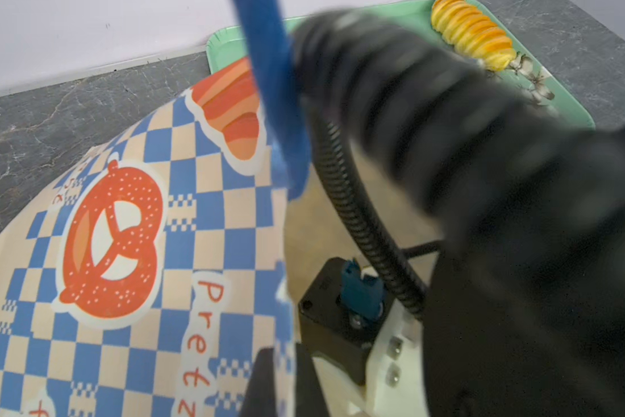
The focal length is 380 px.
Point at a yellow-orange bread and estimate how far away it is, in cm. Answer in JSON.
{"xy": [471, 32], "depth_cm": 53.7}
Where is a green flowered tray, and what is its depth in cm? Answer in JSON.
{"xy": [524, 70], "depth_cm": 54.7}
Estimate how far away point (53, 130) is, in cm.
46.9
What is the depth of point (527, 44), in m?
0.59
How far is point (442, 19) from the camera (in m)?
0.57
